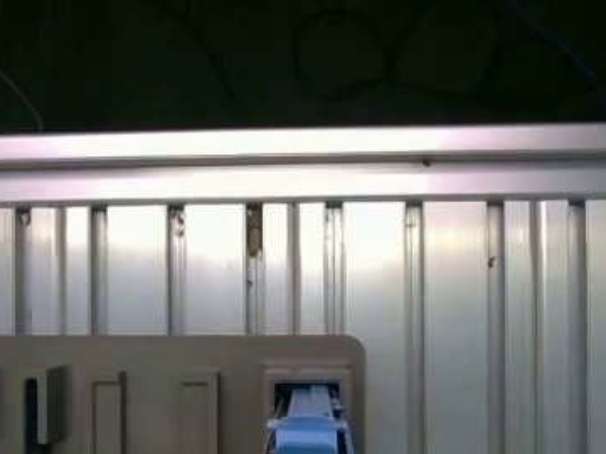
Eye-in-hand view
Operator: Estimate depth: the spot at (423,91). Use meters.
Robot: 1.193
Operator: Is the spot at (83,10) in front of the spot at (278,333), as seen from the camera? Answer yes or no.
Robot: No
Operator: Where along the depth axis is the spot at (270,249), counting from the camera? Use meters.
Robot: 0.337
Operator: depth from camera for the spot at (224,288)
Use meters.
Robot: 0.334
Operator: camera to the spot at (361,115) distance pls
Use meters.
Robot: 1.191
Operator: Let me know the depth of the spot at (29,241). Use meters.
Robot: 0.341
